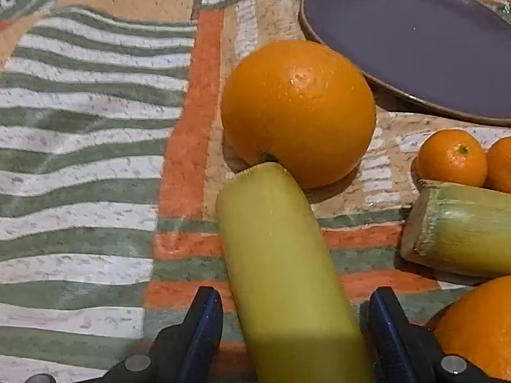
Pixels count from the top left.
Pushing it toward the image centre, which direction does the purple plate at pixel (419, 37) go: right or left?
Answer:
left
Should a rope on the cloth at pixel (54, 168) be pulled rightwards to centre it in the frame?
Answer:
yes
